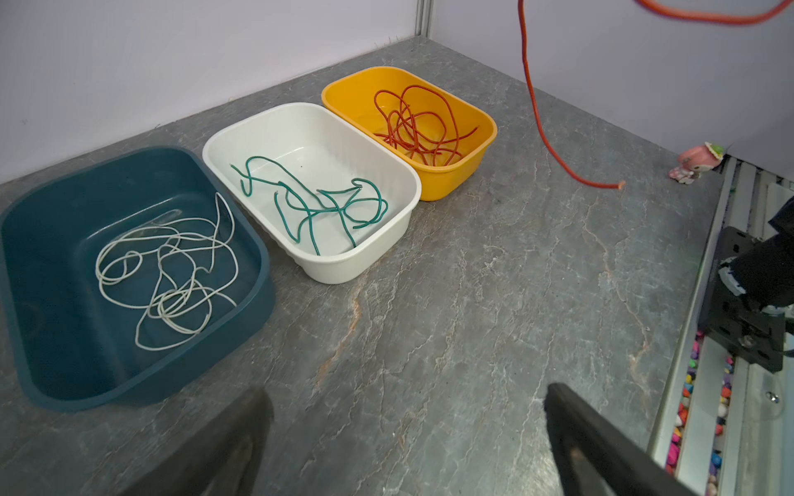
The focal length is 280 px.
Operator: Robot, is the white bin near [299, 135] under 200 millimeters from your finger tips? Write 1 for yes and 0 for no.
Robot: 0
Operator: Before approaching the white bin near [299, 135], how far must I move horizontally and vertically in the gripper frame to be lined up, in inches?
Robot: Left: 5.7 inches, up: 1.5 inches
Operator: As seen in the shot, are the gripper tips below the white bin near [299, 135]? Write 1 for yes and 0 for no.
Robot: 1
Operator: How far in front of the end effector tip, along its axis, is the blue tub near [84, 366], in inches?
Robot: ~3.9 inches
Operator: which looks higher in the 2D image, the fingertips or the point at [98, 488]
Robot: The fingertips
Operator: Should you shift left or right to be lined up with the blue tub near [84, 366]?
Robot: Left
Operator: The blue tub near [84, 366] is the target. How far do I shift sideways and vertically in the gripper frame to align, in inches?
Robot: Left: 9.9 inches, down: 3.7 inches
